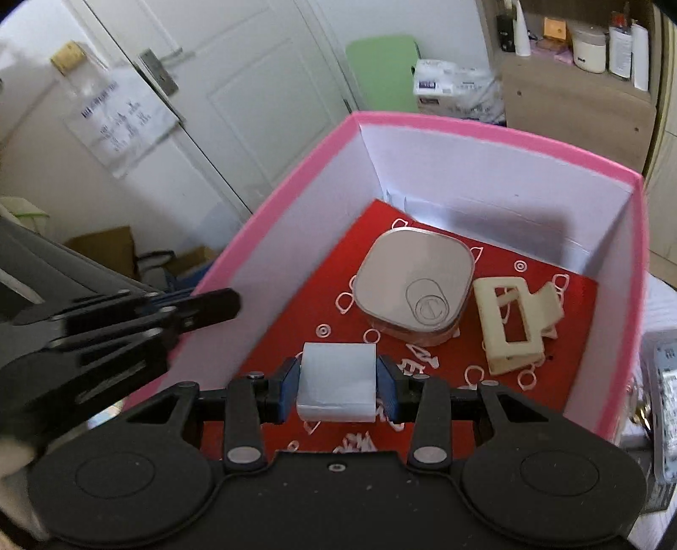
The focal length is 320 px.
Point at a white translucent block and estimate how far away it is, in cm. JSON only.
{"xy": [337, 384], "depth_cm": 13.1}
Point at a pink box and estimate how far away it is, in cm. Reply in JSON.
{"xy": [551, 201], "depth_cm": 17.1}
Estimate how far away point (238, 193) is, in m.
1.239
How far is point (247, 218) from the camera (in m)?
1.318
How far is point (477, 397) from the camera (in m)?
0.084
